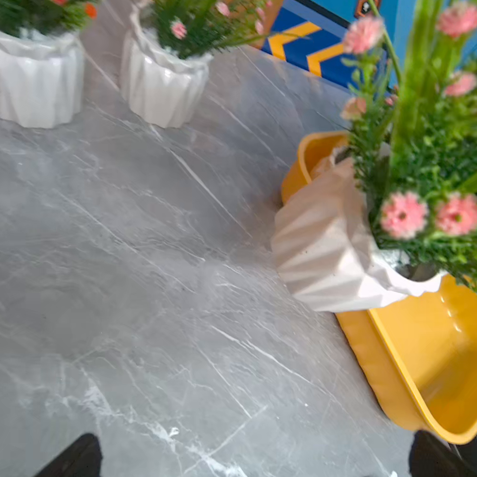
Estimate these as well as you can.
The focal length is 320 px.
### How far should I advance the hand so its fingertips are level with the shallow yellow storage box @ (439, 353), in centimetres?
About 29.0 centimetres.

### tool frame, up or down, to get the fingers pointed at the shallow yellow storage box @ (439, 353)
Down.

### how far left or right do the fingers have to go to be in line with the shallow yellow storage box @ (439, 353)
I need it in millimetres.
Right by 259 millimetres.

